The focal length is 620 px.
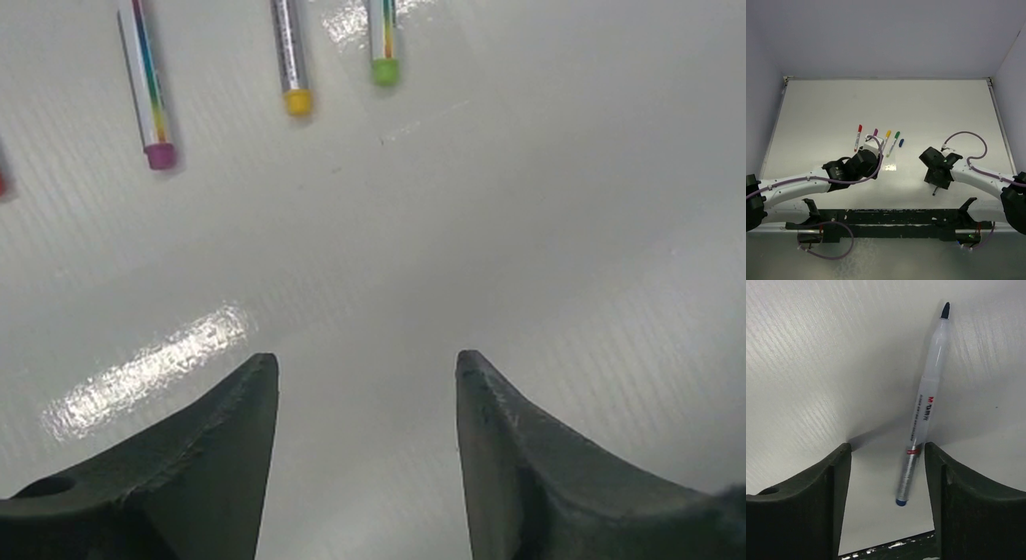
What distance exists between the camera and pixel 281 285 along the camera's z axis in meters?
0.233

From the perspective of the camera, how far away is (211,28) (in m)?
0.231

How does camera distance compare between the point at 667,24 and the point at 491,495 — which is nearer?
the point at 491,495

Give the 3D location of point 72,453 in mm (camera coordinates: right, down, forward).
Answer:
(-109, 63, 230)

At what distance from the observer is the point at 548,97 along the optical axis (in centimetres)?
23.6

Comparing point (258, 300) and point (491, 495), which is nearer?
point (491, 495)

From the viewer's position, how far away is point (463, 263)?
23.5 centimetres

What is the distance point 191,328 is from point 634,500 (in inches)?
7.49

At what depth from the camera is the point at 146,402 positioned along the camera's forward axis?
231 mm

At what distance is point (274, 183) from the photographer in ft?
0.763

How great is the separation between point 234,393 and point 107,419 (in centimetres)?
14.0

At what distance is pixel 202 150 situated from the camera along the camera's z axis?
0.760 feet

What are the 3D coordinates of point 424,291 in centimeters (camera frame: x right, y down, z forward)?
(1.9, 0.4, 23.5)

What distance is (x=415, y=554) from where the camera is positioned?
23.5 cm

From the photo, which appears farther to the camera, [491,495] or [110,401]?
[110,401]

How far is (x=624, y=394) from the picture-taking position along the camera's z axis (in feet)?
0.780

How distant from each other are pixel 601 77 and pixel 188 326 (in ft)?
0.609

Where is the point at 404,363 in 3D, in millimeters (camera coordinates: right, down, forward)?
(12, 31, 235)

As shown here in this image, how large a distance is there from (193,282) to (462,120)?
0.388 feet

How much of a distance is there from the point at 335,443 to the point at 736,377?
0.159 metres

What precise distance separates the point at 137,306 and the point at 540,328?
151 millimetres
